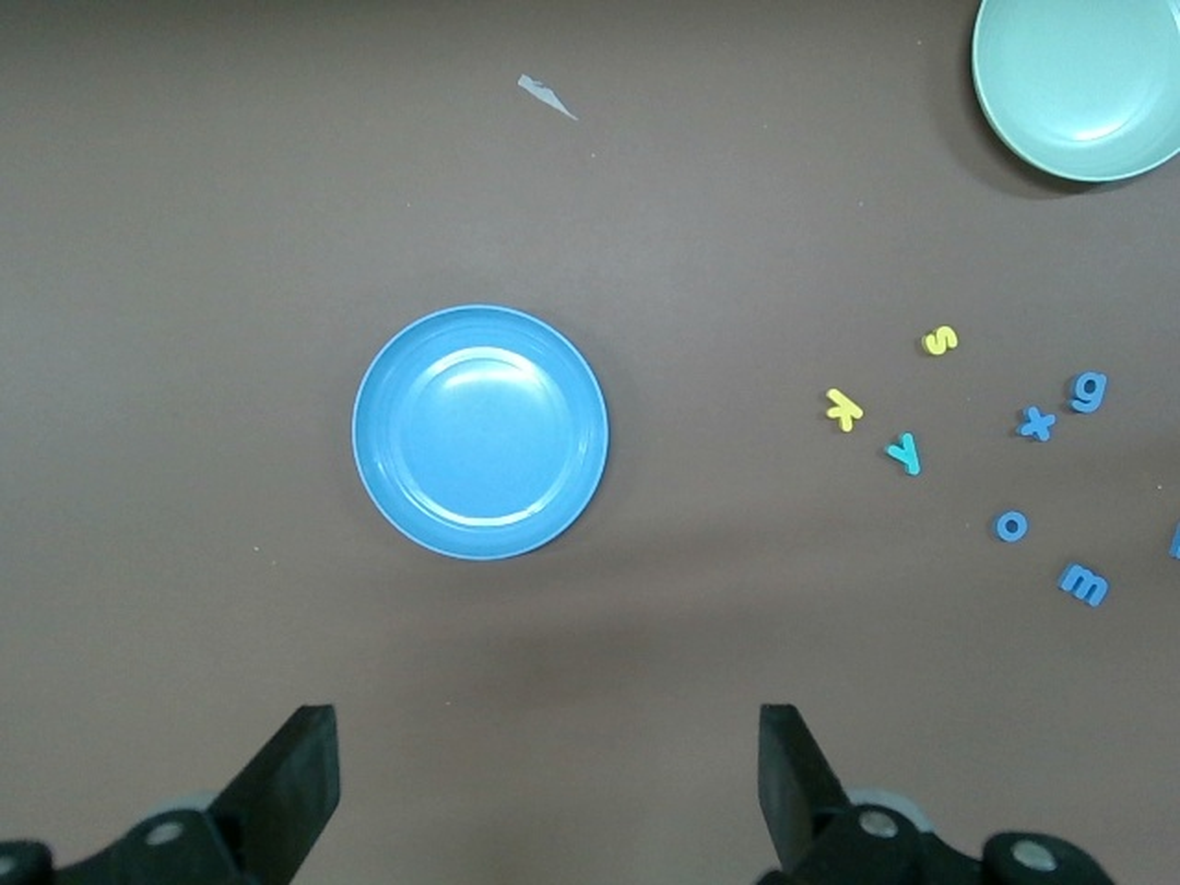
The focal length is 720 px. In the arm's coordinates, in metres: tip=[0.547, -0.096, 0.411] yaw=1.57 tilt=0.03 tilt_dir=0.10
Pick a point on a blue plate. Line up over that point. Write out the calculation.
Blue plate: at (482, 410)
Where the gripper would land: (581, 470)
Error right in the picture ~ -0.078 m
Error up in the picture ~ 0.049 m
Picture right, in the arm's axes = (cos(yaw), sin(yaw)) = (cos(1.57), sin(1.57)) = (0.001, 1.000)
Picture up, in the arm's axes = (-sin(yaw), cos(yaw)) = (-1.000, 0.001)
Move = error right * picture right + error up * picture up = -0.078 * (0.001, 1.000) + 0.049 * (-1.000, 0.001) = (-0.049, -0.078) m
New position = tip + move = (0.547, -0.096) + (-0.049, -0.078) = (0.498, -0.174) m
Distance to move = sqrt((-0.049)**2 + (-0.078)**2) = 0.092 m
Lined up to begin with (within 0.02 m)? 0.092 >= 0.02, so no
